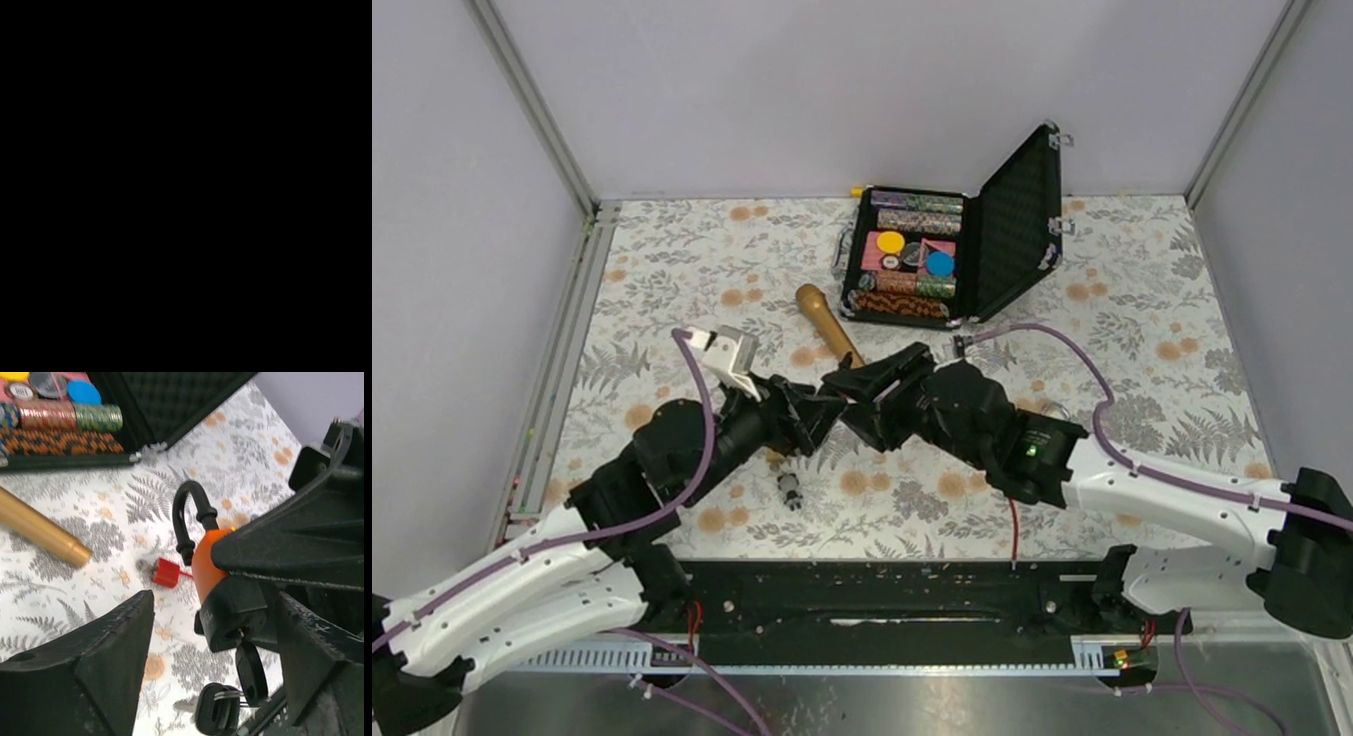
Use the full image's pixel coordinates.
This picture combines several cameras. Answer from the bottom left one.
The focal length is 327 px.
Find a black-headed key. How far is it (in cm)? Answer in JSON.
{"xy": [250, 672], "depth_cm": 12.9}
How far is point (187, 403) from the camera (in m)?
0.469
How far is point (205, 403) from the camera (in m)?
0.452
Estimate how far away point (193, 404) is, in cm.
46.3
